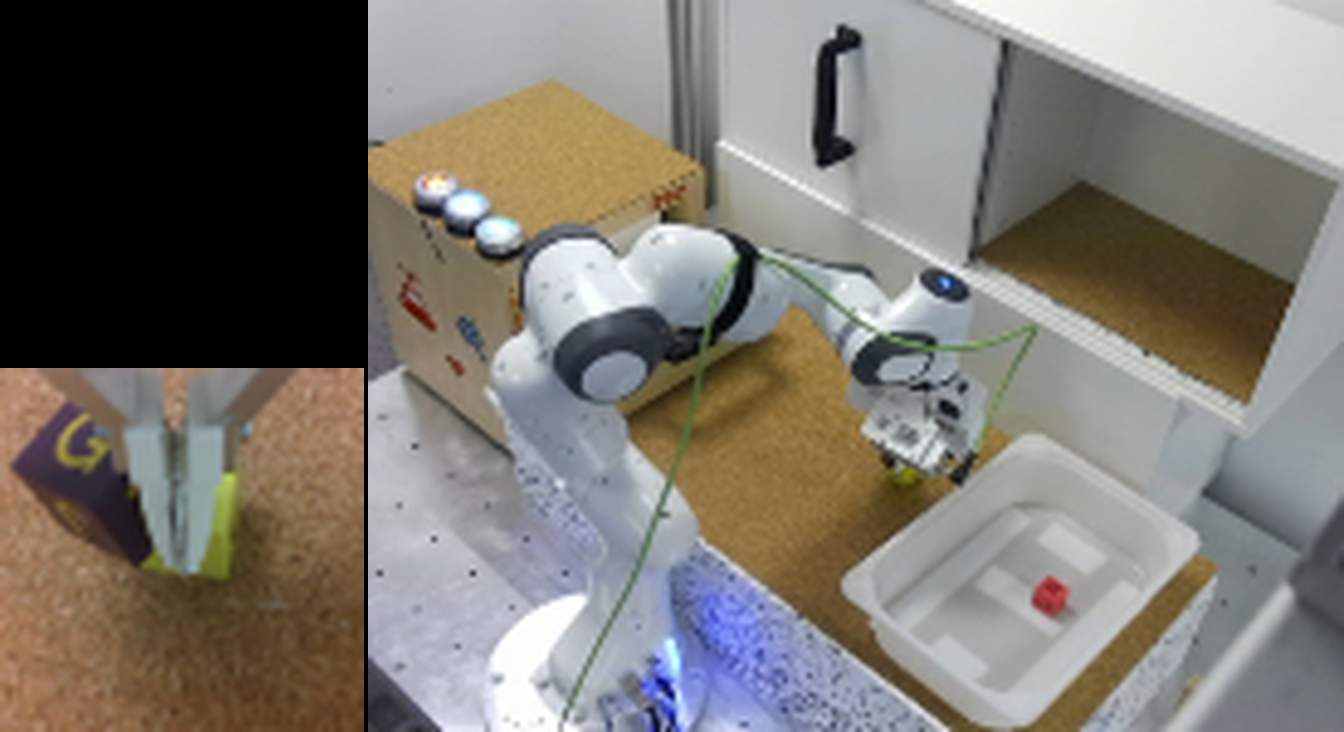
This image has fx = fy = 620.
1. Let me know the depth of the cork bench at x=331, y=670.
About 8.1 inches.
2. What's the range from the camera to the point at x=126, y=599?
About 8.8 inches.
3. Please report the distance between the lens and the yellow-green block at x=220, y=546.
About 8.2 inches.
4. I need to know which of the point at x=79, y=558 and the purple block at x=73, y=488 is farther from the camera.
The point at x=79, y=558.
